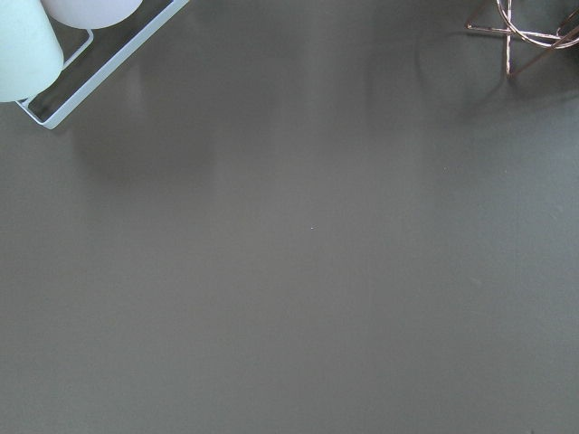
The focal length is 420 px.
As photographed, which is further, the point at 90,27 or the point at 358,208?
the point at 358,208

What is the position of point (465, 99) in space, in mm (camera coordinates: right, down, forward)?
(159, -108, 381)

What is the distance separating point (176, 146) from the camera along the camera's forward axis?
37.0cm

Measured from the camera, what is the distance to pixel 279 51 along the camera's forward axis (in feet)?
1.246

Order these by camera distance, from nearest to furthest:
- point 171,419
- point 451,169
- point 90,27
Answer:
point 90,27 → point 171,419 → point 451,169

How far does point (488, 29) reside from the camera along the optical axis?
38.5cm

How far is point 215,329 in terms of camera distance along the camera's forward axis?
0.357 m

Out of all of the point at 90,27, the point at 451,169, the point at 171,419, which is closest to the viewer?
the point at 90,27

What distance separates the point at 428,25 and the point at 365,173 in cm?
15.0

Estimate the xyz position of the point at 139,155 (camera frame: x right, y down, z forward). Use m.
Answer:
(-0.131, -0.056, 0.368)

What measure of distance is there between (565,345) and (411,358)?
0.137 meters

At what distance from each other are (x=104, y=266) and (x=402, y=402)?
27.8cm

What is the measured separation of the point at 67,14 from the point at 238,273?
0.225 meters

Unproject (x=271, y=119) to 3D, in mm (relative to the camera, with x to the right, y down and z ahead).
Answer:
(-16, -89, 374)

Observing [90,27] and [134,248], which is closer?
[90,27]

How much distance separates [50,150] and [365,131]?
278 millimetres

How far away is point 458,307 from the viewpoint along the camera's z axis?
0.365 meters

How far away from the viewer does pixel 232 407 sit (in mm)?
352

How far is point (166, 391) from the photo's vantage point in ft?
1.154

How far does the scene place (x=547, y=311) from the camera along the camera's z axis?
36.7cm

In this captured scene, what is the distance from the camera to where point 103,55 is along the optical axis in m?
0.373

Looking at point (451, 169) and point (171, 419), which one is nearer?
point (171, 419)

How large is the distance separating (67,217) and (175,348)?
0.480 ft
